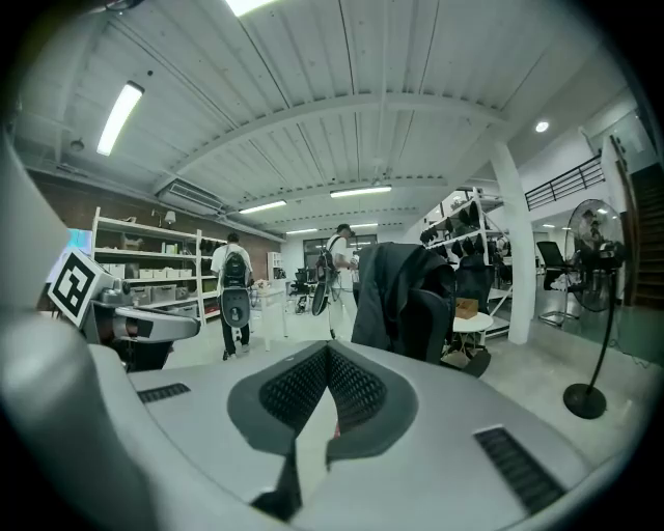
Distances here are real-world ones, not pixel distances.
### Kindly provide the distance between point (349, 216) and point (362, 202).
Straight line: 88 centimeters.

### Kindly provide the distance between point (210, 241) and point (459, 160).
Straight line: 549 centimeters.

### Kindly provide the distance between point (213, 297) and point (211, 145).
Straight line: 336 centimeters.

